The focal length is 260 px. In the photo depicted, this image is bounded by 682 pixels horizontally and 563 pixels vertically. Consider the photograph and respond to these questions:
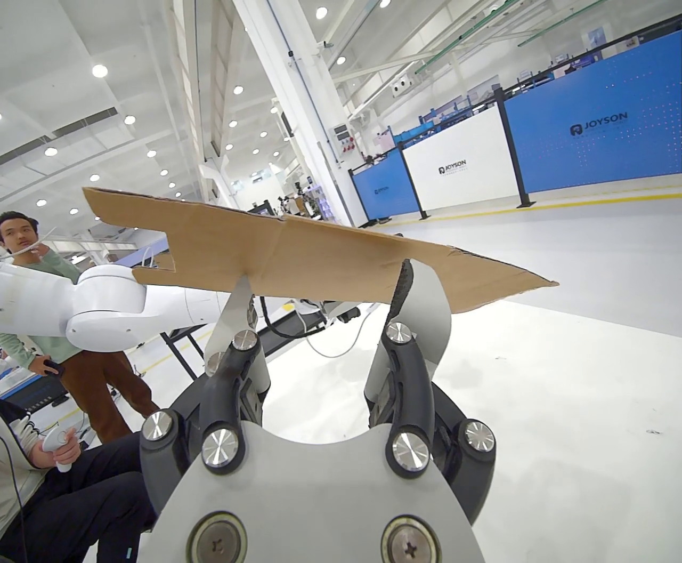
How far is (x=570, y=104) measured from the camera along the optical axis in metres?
1.93

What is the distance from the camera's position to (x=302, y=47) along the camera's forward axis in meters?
3.03

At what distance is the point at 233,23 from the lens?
9.951 feet

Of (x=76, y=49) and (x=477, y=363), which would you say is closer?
(x=477, y=363)

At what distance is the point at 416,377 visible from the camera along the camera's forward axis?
0.07 m

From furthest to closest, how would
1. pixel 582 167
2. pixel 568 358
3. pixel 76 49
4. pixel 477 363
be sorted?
pixel 76 49
pixel 582 167
pixel 477 363
pixel 568 358

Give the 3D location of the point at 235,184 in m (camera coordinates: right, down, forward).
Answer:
(-1.963, -1.890, 5.468)

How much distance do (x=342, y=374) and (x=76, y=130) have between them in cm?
508.5

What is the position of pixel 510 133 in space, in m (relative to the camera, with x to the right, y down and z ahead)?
(1.842, -1.402, 2.411)

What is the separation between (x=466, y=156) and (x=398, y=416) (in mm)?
3528

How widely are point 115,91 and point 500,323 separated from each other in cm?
491.7

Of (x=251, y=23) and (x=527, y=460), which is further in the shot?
(x=251, y=23)

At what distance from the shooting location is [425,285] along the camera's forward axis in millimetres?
100

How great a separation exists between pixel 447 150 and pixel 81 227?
6377 millimetres

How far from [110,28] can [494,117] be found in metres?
4.21

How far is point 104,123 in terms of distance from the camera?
3598 millimetres

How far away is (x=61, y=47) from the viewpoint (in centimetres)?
233.3

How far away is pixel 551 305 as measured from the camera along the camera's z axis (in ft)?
4.27

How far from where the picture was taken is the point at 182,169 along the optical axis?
554.8 centimetres

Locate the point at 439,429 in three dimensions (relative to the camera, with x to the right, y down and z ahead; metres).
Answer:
(0.032, 0.045, 0.071)

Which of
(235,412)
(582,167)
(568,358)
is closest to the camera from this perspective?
(235,412)

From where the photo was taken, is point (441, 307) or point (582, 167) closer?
point (441, 307)

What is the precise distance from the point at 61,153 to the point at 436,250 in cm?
555.4
